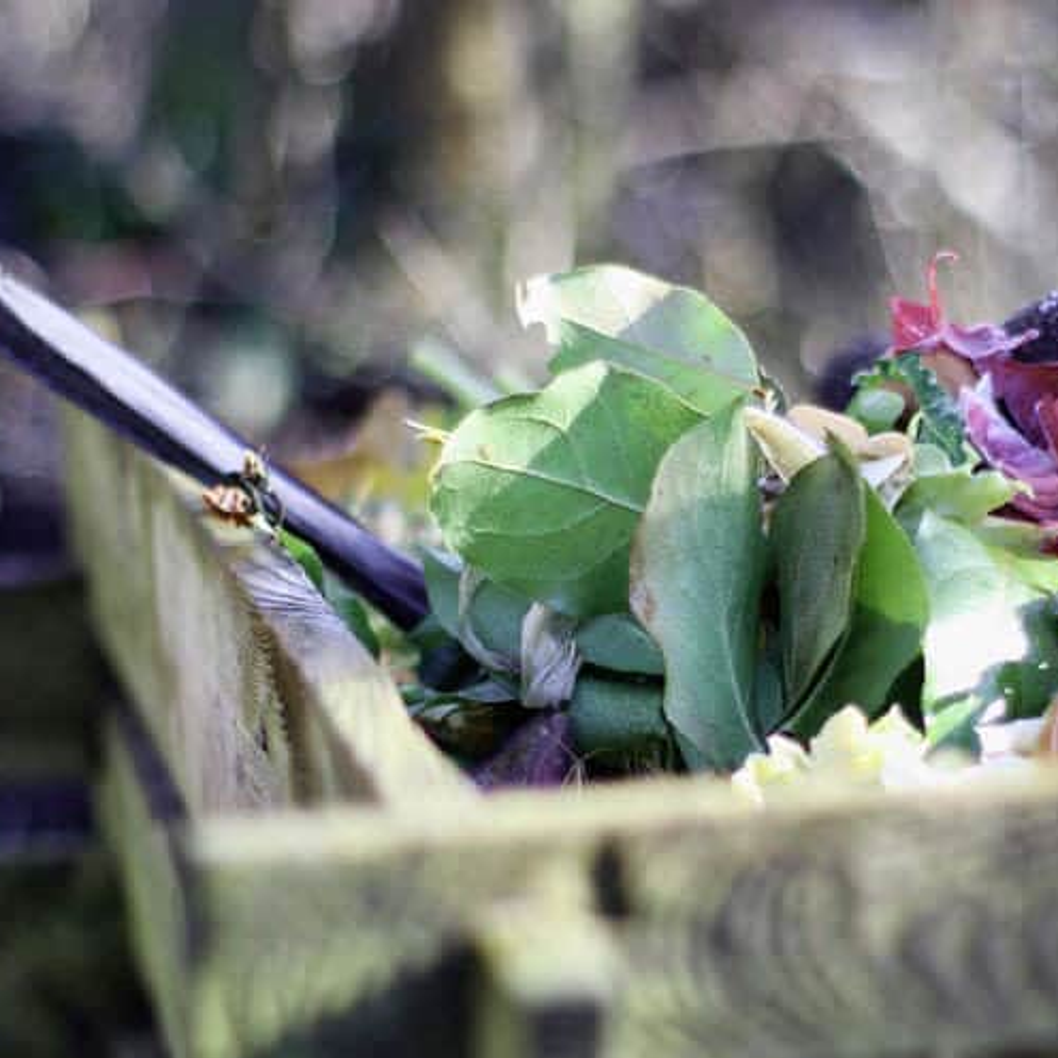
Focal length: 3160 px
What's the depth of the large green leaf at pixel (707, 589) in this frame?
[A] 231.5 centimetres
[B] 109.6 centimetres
[B] 109.6 centimetres
